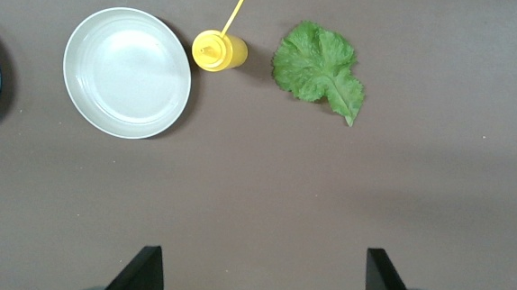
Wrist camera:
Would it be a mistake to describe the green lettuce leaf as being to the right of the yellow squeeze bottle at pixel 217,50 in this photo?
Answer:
no
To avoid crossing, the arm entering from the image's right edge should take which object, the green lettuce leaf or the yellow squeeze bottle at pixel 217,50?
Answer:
the green lettuce leaf
